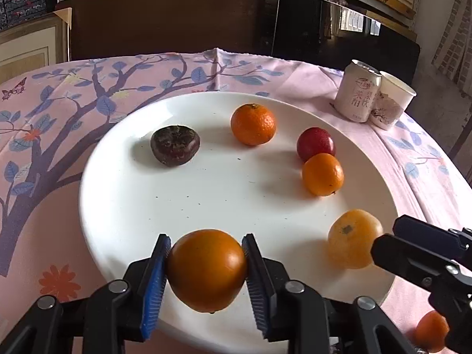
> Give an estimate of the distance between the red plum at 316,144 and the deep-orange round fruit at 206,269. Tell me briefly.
16.7 cm
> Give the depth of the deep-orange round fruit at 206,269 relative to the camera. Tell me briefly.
9.2 cm from the camera.
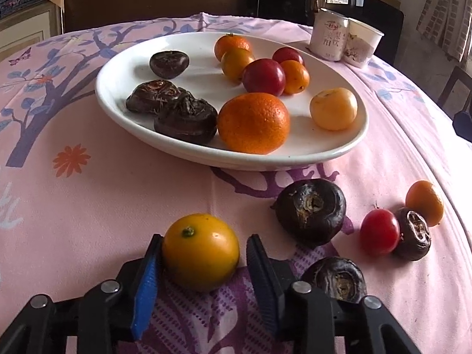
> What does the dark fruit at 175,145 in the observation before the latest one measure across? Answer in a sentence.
I'd estimate 4.2 cm.
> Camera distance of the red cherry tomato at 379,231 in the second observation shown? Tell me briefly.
Estimated at 11.7 cm.
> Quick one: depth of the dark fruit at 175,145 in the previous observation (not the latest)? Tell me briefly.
Roughly 19.8 cm.
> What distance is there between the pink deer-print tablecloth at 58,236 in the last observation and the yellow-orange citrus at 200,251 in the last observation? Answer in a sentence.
It comes to 9.3 cm.
